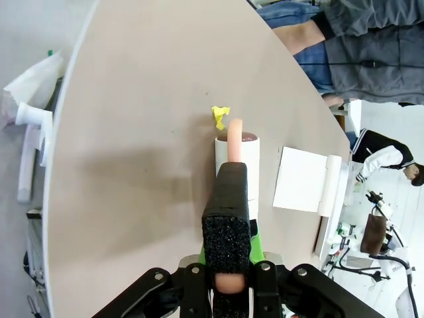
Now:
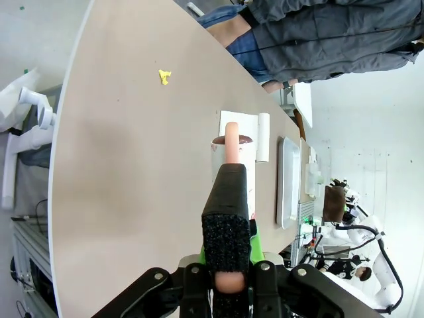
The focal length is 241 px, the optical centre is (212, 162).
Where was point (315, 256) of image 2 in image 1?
[337, 265]
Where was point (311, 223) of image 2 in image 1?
[340, 232]
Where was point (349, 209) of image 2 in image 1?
[387, 241]
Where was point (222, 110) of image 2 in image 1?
[284, 147]
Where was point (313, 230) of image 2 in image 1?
[341, 241]
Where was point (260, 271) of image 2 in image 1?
on the gripper
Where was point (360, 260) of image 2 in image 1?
[381, 277]
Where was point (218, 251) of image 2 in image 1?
on the gripper
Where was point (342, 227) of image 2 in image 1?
[376, 256]
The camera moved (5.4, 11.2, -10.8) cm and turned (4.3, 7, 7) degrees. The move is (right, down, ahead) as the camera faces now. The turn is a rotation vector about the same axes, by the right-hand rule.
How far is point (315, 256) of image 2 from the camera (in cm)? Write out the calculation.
Match in image 1: (337, 265)
Lens distortion: too large to triangulate
Estimated depth ≈ 251.1 cm
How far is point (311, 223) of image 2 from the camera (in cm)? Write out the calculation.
Match in image 1: (340, 232)
Lens distortion: too large to triangulate
Estimated depth ≈ 247.8 cm
